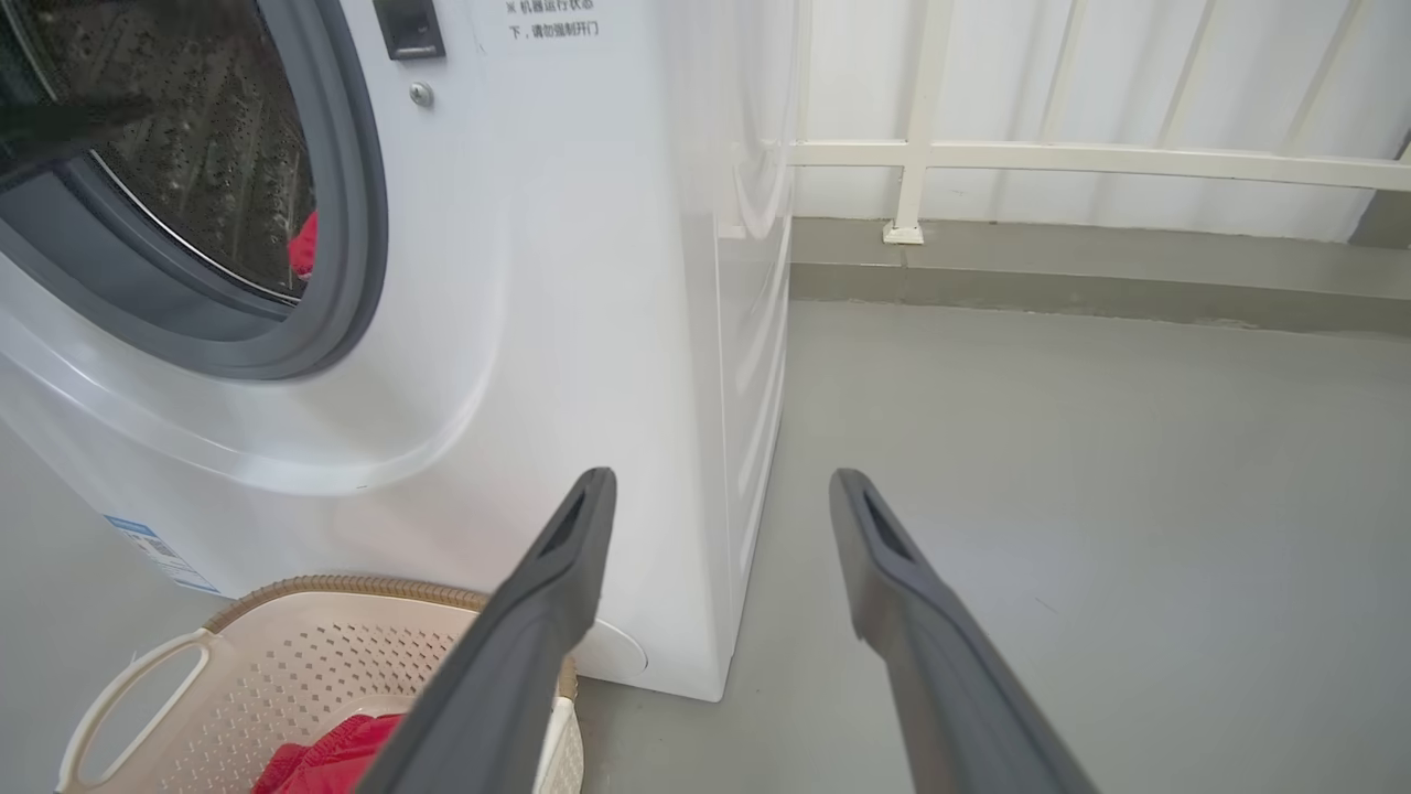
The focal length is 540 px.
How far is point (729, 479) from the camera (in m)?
0.343
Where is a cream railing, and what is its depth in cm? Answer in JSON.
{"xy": [1047, 156], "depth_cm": 92.4}
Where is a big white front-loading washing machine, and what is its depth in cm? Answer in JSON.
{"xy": [617, 332], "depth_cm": 23.0}
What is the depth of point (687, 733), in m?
0.454
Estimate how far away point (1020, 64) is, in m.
0.929
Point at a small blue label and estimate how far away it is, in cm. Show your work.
Pixel: (155, 551)
Edges: (121, 518), (202, 591)
Apparent size = sqrt((202 - 121)^2 + (591 - 518)^2) = 109 px
Actual size: about 10.7 cm
Distance = focal length * actual size / apparent size = 540 * 10.7 / 109 = 53.0 cm
